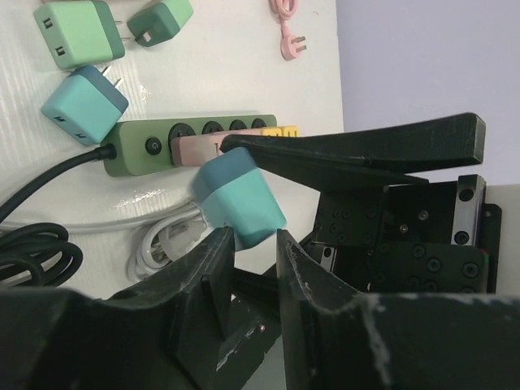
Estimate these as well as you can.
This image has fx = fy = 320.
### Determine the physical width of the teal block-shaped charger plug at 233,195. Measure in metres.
0.034 m.

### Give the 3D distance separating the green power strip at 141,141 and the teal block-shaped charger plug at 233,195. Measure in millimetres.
155 mm.

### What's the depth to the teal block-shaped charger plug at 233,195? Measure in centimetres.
14.7 cm.

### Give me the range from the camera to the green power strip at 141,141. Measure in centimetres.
26.5 cm.

